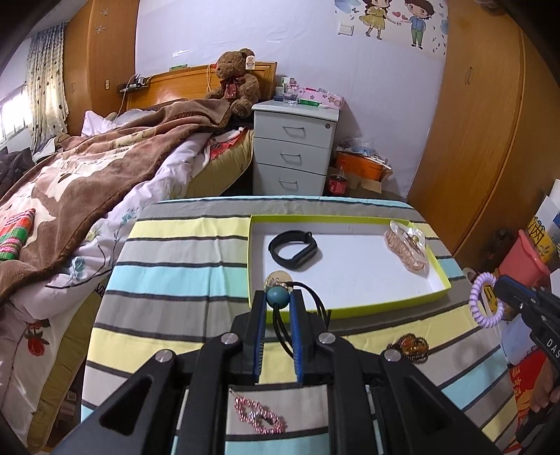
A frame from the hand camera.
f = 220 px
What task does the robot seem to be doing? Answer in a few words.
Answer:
Sorting hair accessories into a tray
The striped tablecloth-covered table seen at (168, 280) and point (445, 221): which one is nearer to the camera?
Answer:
The striped tablecloth-covered table seen at (168, 280)
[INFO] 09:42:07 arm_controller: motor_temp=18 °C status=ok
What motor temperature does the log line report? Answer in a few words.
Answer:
18 °C
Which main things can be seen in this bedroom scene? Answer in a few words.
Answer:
Bed, teddy bear, drawers, table, tray, hair accessories
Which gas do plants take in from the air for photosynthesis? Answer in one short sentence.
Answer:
Plants take in carbon dioxide.
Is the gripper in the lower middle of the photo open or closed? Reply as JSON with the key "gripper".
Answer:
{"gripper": "closed"}
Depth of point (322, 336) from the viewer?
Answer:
76 mm
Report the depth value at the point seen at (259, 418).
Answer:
144 mm
